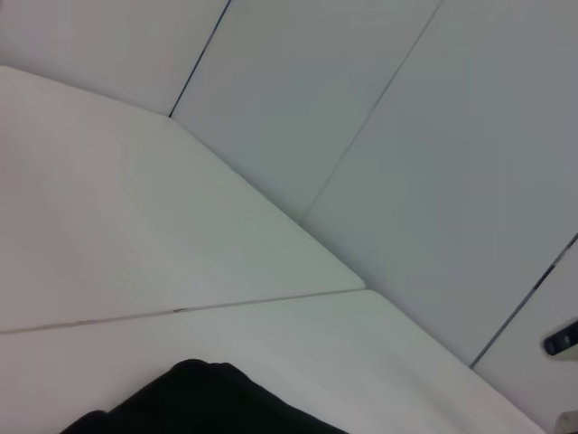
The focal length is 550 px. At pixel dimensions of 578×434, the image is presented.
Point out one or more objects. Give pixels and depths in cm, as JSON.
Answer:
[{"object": "shirt", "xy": [203, 401], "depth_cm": 41.6}]

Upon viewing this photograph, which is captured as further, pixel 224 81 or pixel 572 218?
pixel 224 81

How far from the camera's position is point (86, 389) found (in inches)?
14.94

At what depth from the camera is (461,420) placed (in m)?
0.662

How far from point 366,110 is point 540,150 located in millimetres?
281

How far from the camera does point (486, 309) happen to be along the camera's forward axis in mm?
831

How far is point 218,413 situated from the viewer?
415mm

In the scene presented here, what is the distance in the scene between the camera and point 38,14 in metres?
0.861

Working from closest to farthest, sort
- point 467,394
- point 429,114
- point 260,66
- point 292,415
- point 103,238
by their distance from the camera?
point 292,415 → point 103,238 → point 467,394 → point 429,114 → point 260,66

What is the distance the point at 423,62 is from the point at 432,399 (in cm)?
52.0

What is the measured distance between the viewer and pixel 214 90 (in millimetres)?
1100

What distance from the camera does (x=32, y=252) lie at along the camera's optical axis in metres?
0.481

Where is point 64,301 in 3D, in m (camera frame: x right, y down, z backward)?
(-0.176, 0.065, -0.447)

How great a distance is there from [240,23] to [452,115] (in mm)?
460

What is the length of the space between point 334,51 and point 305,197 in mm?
261

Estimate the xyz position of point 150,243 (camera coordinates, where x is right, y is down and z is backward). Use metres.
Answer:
(-0.148, 0.026, -0.614)

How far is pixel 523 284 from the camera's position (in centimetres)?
80.6

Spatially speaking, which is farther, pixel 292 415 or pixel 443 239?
pixel 443 239
